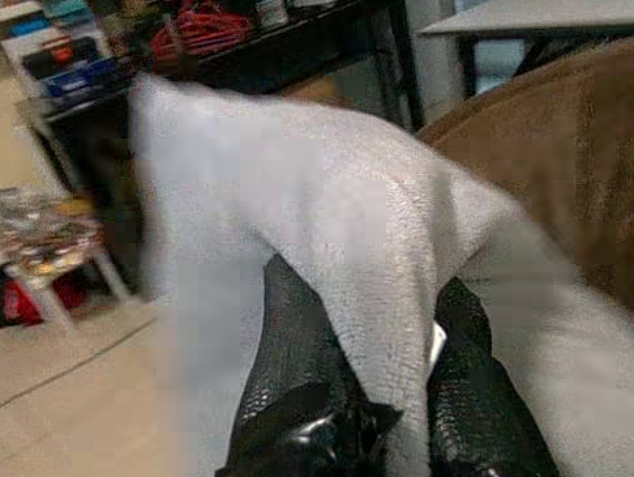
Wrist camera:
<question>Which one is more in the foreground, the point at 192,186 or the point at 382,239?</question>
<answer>point at 382,239</answer>
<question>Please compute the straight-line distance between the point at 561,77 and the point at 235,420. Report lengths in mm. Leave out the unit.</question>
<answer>723</answer>
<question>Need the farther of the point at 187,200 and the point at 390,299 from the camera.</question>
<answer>point at 187,200</answer>
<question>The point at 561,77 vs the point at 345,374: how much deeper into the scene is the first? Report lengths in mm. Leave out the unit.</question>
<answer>609</answer>
